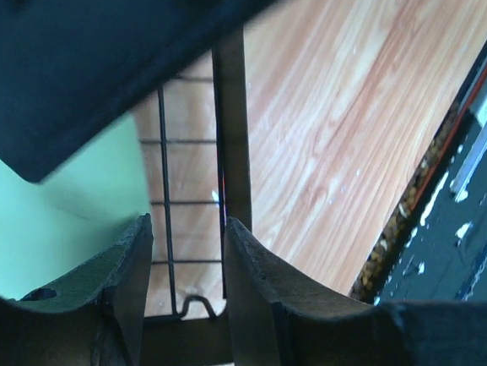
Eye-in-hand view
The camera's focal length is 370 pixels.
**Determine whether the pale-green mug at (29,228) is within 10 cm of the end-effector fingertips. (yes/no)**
yes

